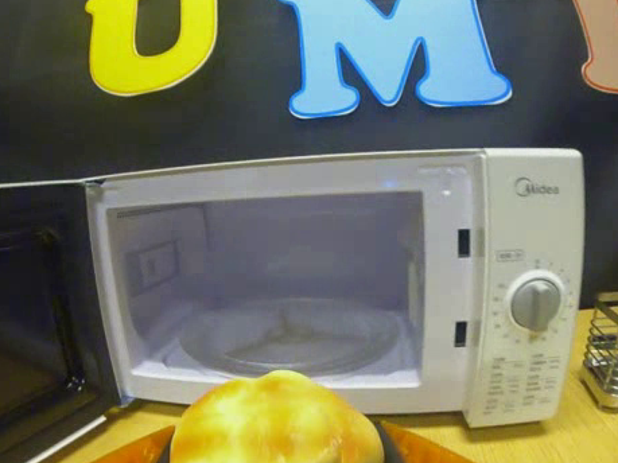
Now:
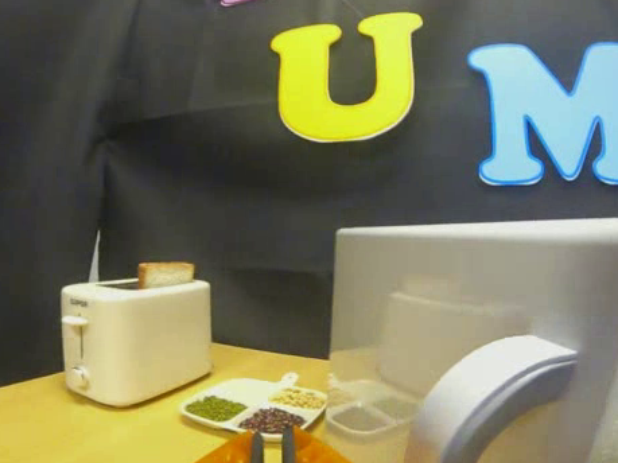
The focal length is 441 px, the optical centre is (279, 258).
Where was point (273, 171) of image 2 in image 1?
[87, 133]
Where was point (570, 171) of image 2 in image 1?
[389, 96]
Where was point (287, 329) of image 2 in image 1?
hidden
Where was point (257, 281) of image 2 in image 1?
hidden
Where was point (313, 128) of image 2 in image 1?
[120, 83]
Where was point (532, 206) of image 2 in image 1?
[347, 137]
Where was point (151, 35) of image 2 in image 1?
out of view
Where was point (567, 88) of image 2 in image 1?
[385, 11]
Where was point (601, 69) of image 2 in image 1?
out of view
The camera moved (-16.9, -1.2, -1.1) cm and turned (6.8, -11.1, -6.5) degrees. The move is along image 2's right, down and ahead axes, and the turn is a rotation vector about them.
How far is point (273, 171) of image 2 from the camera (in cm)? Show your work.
Match in image 1: (87, 133)
Lens distortion: too large to triangulate
Estimated depth ~ 82.6 cm
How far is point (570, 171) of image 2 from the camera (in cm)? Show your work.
Match in image 1: (389, 96)
Lens distortion: too large to triangulate
Estimated depth ~ 58.3 cm
